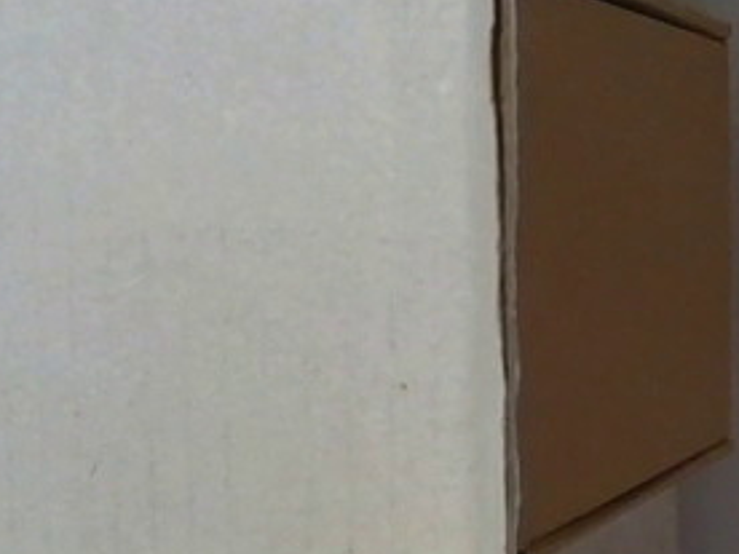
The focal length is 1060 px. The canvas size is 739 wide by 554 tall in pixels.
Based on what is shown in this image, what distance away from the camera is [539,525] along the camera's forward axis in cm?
26.5

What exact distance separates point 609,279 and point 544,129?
2.12 inches

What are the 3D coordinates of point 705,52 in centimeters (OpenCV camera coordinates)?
(11.3, -7.5, 35.0)

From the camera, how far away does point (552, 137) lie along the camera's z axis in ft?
0.883

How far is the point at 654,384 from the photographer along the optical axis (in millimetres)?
320

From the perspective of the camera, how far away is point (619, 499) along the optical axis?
0.302 meters

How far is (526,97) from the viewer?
25.9 cm

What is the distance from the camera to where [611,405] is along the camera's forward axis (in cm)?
29.8

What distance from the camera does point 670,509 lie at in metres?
0.463

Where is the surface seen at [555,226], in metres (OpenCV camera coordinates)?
(0.048, -0.013, 0.271)

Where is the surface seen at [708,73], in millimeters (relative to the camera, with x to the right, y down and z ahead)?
(114, -68, 352)

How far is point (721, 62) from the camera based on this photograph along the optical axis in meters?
0.360

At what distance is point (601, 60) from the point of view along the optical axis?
28.9 cm
